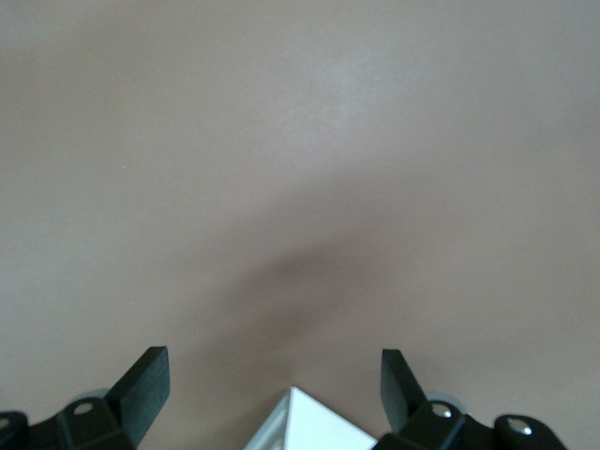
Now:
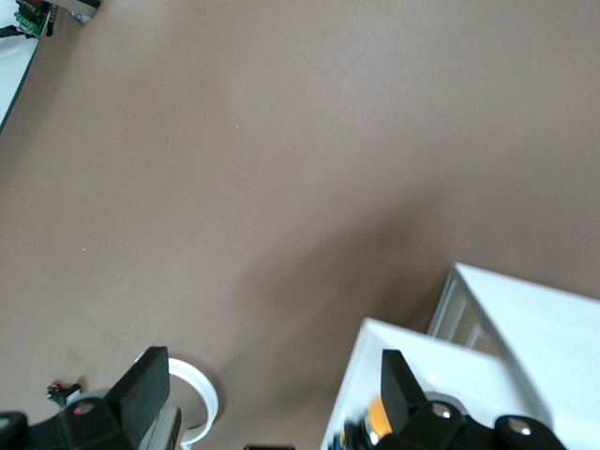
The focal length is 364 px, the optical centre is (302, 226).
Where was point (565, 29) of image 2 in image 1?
[458, 216]
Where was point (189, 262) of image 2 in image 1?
[14, 288]
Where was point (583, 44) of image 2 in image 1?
[467, 235]
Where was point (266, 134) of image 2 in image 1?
[152, 190]
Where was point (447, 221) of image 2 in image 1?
[303, 344]
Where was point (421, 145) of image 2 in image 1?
[303, 265]
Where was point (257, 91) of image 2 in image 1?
[158, 143]
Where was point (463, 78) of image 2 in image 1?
[362, 219]
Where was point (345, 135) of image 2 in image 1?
[233, 225]
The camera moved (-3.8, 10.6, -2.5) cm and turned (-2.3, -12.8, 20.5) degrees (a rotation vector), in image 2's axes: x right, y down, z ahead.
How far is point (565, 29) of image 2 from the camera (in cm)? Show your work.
In image 1: (458, 216)
Lens distortion: small
Without the rotation = (458, 216) rotated by (2.3, 12.8, -20.5) degrees = (547, 122)
Disparity in y = 122 - 29 = 93 px
Pixels from centre = 122 - 226 = -104 px
Depth = (focal length * move down - pixels from centre * move ahead) / disparity = (364 * 10.6 - (-104) * (-2.5)) / 93 = (3858.4 - 260) / 93 = 3598.4 / 93 = 38.7 cm
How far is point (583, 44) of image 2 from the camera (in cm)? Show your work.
In image 1: (467, 235)
Lens distortion: small
Without the rotation = (467, 235) rotated by (2.3, 12.8, -20.5) degrees = (565, 138)
Disparity in y = 138 - 44 = 94 px
Pixels from centre = 138 - 226 = -88 px
Depth = (focal length * move down - pixels from centre * move ahead) / disparity = (364 * 10.6 - (-88) * (-2.5)) / 94 = (3858.4 - 220) / 94 = 3638.4 / 94 = 38.7 cm
